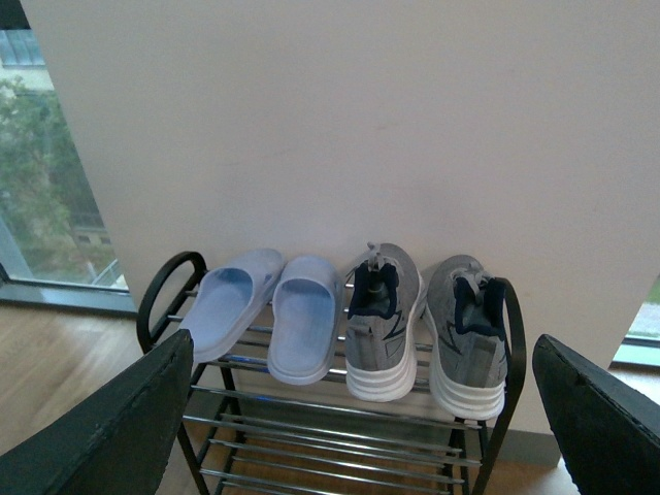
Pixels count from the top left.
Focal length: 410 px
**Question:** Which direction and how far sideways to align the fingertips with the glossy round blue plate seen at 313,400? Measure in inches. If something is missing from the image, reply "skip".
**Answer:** skip

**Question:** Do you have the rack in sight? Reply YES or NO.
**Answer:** YES

